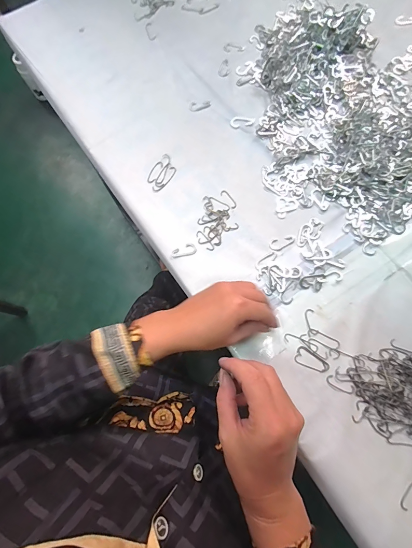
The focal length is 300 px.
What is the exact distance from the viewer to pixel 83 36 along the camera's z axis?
1.896 feet

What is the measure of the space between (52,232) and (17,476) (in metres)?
1.34

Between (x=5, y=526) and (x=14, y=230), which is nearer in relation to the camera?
(x=5, y=526)

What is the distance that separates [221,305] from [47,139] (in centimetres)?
162.2

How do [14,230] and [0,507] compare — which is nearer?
[0,507]

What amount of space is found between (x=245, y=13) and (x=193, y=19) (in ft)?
0.34

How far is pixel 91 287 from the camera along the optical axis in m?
1.30

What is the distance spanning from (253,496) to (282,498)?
26 mm

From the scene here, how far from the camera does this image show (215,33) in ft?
1.87

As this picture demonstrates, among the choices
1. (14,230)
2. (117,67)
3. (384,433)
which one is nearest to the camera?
(384,433)

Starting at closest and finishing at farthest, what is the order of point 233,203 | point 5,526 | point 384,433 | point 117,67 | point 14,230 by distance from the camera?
point 5,526, point 384,433, point 233,203, point 117,67, point 14,230

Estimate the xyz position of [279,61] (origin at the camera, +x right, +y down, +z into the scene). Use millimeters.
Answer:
(125, -364, 510)

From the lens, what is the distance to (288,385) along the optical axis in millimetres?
380

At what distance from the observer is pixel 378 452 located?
0.35m

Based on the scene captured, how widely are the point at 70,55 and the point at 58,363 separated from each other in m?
0.56

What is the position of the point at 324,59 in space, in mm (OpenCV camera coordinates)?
(206, -376, 521)

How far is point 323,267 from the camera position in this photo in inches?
16.63

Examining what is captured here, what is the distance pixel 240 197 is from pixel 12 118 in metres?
1.70

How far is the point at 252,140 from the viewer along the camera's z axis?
0.49 m

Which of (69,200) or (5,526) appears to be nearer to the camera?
(5,526)

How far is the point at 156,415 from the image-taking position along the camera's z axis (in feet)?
1.24

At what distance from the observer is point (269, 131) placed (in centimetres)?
49.2

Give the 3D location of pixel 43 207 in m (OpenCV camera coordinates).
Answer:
(-0.782, -0.319, 1.438)
